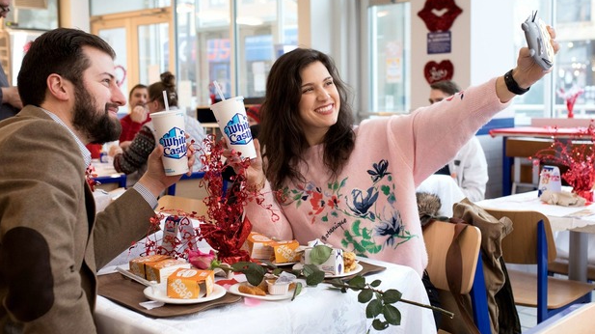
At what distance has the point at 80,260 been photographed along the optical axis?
4.57 feet

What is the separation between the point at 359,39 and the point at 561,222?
20.4 feet

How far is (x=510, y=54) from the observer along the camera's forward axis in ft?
24.8

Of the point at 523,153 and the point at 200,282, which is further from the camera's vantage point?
the point at 523,153

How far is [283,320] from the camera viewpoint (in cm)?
148

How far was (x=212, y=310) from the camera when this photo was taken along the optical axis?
147 centimetres

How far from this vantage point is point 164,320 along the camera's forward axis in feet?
4.63

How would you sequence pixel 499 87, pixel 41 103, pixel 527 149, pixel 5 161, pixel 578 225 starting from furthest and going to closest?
pixel 527 149, pixel 578 225, pixel 499 87, pixel 41 103, pixel 5 161

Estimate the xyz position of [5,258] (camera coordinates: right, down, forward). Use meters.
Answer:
(-0.52, 0.16, 1.23)

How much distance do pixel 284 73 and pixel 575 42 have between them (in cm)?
614

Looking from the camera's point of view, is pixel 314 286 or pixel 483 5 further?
pixel 483 5

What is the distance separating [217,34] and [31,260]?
8.96m

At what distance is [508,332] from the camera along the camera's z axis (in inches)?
98.0

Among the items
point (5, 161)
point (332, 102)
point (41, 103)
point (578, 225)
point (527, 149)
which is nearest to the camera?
point (5, 161)

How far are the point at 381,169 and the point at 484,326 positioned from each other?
638 millimetres

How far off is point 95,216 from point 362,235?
0.84 m

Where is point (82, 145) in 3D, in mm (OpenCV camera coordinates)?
(-505, -51, 1625)

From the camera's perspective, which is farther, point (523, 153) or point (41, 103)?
point (523, 153)

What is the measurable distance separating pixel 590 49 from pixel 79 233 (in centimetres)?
716

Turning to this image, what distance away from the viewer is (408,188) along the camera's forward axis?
209cm

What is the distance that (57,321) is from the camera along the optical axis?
4.09 ft

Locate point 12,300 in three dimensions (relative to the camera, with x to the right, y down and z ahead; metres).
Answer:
(-0.50, 0.23, 1.22)

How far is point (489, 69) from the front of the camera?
23.9ft
